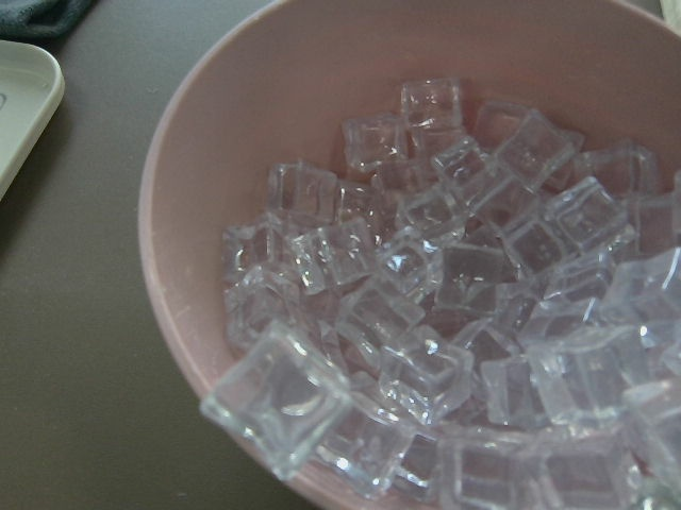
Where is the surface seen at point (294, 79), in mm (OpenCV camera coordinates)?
(-18, -69, 192)

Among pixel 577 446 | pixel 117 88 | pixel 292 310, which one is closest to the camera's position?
pixel 577 446

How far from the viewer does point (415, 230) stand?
201mm

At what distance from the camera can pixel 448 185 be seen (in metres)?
0.21

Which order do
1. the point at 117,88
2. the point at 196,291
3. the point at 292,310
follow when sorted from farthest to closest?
1. the point at 117,88
2. the point at 292,310
3. the point at 196,291

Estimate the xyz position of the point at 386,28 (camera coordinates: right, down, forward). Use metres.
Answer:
(0.018, -0.092, 0.199)

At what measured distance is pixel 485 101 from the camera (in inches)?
8.61

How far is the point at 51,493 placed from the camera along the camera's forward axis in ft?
0.63

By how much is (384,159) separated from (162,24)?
192 millimetres

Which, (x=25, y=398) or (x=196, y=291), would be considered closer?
(x=196, y=291)

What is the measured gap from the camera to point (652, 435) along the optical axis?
0.12 meters

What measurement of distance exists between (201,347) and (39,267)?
15.2cm

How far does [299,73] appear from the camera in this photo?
0.19 m

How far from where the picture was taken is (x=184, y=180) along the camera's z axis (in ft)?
0.51

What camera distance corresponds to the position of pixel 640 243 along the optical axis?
0.609 ft

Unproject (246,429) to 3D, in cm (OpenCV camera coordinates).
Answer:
(-2.1, 3.9, 11.1)

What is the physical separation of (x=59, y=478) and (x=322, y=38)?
20.2 cm

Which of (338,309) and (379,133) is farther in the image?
(379,133)

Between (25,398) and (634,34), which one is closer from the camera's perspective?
(634,34)

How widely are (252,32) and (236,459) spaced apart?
16.3cm

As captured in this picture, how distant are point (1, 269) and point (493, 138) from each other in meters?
0.23

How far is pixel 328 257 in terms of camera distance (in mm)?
188
